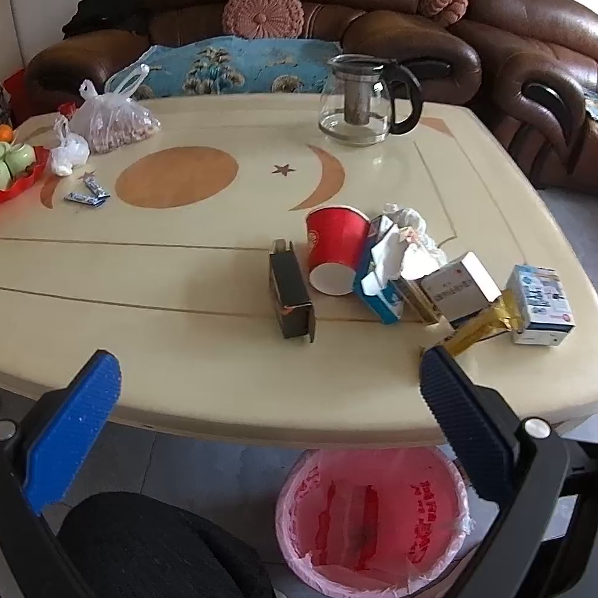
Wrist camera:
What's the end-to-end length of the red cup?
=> About 4.0 inches.
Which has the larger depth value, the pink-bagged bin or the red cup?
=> The pink-bagged bin is farther.
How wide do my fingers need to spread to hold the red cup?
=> 2.2 inches or so.
